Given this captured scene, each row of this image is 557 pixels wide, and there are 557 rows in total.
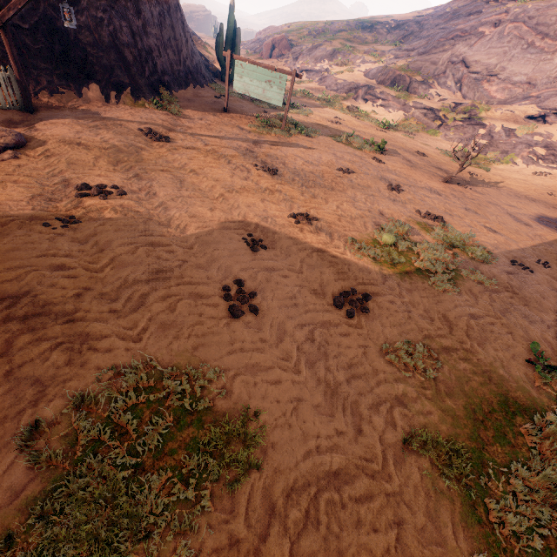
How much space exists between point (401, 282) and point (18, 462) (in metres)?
5.83

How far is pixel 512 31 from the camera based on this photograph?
22.9 m

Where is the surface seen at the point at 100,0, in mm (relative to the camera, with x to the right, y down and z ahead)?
(-6396, -9992, 10008)

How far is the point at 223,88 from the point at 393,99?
14.3 m

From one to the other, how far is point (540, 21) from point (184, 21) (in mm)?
27499

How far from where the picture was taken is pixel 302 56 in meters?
34.4

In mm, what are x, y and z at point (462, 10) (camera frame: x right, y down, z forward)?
(21832, -31741, 33031)

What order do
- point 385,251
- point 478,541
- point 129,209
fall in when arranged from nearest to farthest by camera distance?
point 478,541, point 129,209, point 385,251

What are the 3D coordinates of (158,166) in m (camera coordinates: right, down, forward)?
(-3.04, -2.84, 7.08)

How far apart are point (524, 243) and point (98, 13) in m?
16.2

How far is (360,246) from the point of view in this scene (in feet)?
20.5

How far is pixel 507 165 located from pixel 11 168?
21563mm

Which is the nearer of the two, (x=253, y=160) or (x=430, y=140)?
(x=253, y=160)

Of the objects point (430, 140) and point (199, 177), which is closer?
point (199, 177)

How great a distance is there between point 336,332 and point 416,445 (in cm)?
164

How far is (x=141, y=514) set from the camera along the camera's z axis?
2184 mm

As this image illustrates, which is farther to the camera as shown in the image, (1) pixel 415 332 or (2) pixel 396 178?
(2) pixel 396 178

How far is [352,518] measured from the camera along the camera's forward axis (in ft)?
8.30

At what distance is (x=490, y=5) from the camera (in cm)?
3005

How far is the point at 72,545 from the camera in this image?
1929 mm

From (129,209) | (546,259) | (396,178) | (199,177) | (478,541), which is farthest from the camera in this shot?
(396,178)

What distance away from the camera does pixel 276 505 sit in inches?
97.1

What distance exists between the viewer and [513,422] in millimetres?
3658
